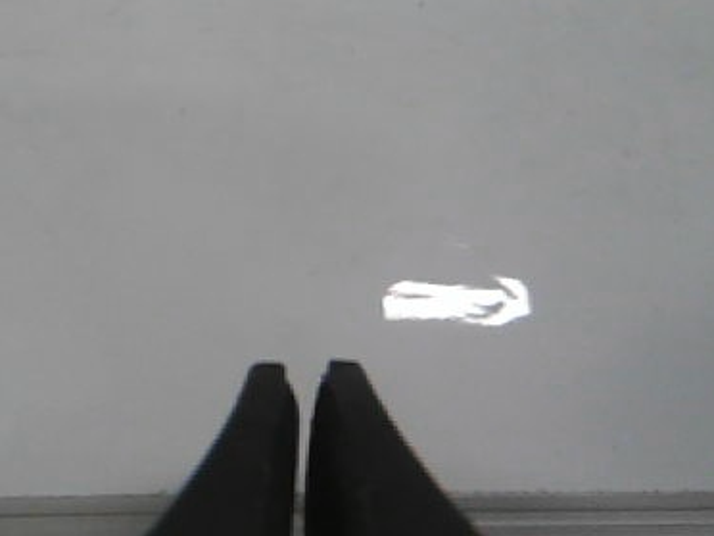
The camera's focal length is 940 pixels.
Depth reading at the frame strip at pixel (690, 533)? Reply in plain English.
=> The frame strip at pixel (690, 533) sits 6.7 in from the camera.
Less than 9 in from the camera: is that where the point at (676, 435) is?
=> yes
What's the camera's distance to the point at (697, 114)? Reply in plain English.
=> From where the picture was taken, the point at (697, 114) is about 6.6 in away.
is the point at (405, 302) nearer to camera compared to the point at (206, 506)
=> no
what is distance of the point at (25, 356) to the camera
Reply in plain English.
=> The camera is separated from the point at (25, 356) by 6.7 in.
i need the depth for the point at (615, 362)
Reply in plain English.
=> Seen from the camera, the point at (615, 362) lies at a depth of 6.7 in.
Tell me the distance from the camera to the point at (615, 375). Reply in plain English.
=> Relative to the camera, the point at (615, 375) sits at a depth of 6.7 in.
